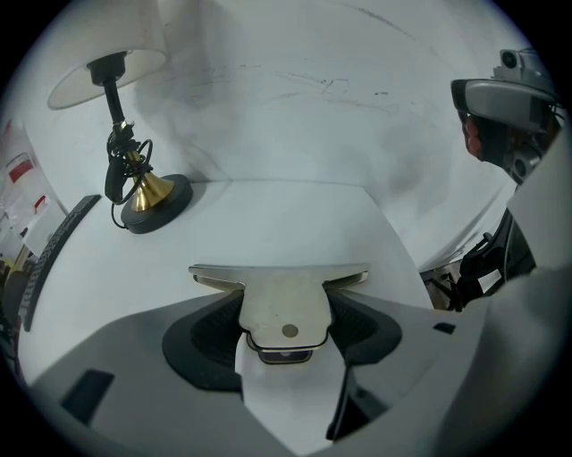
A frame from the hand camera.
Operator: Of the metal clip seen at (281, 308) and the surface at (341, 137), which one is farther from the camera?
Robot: Comparing the surface at (341, 137) with the metal clip seen at (281, 308), the object at greater depth is the surface at (341, 137).
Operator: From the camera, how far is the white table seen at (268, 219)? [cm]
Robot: The white table seen at (268, 219) has a depth from the camera of 18.5 cm.
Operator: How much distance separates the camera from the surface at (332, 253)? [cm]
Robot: The surface at (332, 253) appears at a camera distance of 15.3 cm.
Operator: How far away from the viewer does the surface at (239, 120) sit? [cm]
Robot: The surface at (239, 120) lies at roughly 17.1 cm from the camera.
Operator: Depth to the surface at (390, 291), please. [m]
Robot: Along the camera's viewing axis, the surface at (390, 291) is 0.120 m out.
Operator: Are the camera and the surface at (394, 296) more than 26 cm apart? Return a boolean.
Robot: False
